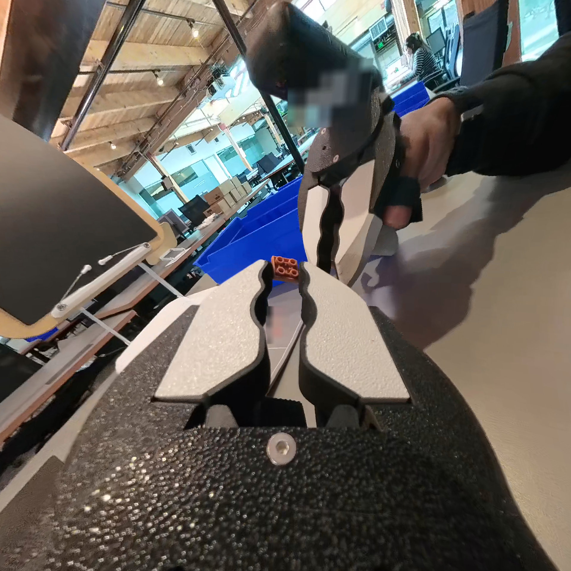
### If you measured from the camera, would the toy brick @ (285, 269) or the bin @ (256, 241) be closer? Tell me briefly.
the toy brick

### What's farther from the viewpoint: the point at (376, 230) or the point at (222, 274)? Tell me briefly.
The point at (222, 274), I'd say.

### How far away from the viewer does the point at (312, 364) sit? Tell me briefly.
About 3 inches from the camera.

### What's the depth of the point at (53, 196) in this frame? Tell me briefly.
18 inches.

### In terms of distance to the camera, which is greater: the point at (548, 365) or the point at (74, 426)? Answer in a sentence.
It's the point at (74, 426).

